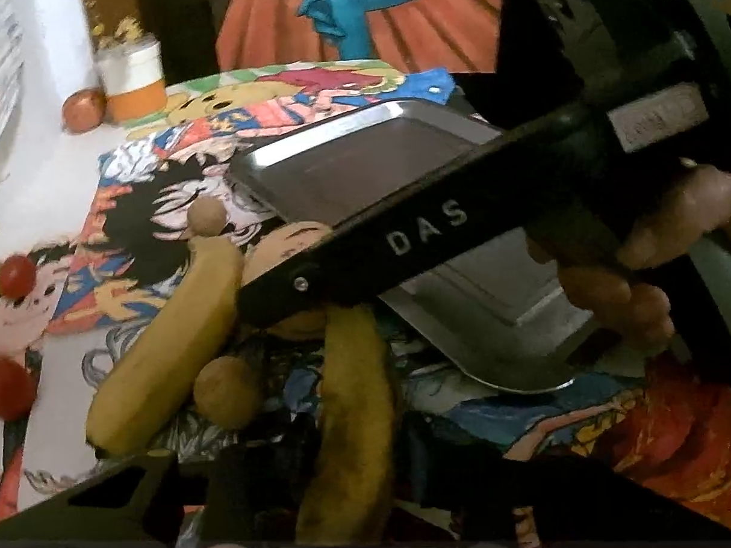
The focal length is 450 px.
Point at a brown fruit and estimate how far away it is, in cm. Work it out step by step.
Location: (227, 391)
Edge pixels: (203, 367), (253, 418)
Size in pixels = √((253 - 203)² + (418 - 367)²) = 71 px
Actual size ≈ 2.7 cm
Distance = focal length · actual size / size in pixels = 450 · 2.7 / 71 = 17.1 cm
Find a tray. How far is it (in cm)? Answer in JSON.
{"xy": [354, 166], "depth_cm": 33.0}
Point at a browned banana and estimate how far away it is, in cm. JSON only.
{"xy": [354, 418], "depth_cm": 13.3}
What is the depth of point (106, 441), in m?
0.14
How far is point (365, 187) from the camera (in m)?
0.31
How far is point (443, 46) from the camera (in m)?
0.81
